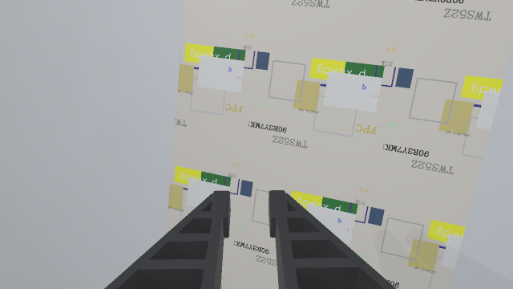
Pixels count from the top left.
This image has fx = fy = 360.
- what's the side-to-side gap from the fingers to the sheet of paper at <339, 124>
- 6.0 cm to the right
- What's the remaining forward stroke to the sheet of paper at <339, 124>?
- 10.5 cm
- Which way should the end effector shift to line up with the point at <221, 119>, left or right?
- Left
